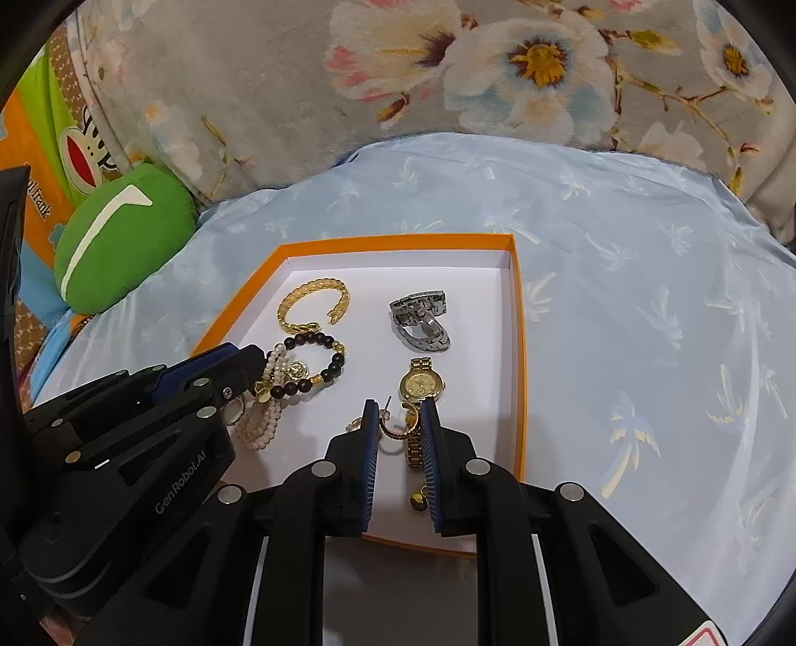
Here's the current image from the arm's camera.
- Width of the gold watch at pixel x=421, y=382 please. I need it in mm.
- roughly 22 millimetres
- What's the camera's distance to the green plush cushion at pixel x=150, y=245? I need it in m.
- roughly 0.390 metres
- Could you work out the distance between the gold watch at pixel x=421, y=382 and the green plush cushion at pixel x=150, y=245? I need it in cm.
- roughly 53.1 centimetres
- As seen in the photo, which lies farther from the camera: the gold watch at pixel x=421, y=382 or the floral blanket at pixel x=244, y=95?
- the floral blanket
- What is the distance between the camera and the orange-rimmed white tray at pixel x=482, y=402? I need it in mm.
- roughly 156 millimetres
